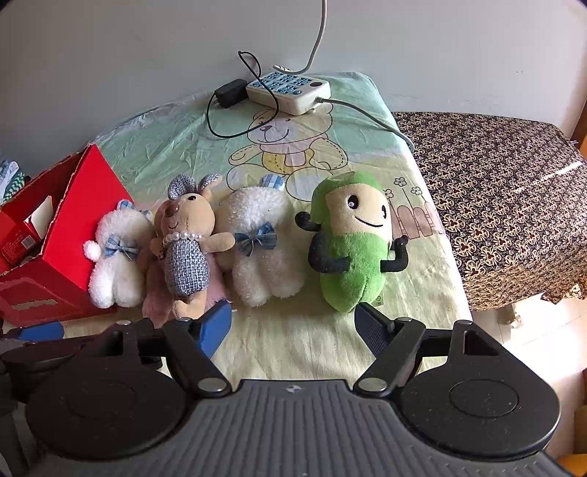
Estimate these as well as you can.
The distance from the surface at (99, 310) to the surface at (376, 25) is 0.701 metres.
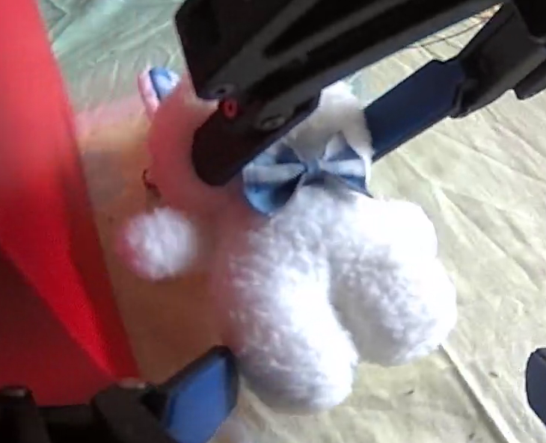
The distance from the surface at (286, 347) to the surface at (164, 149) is 0.072 metres.
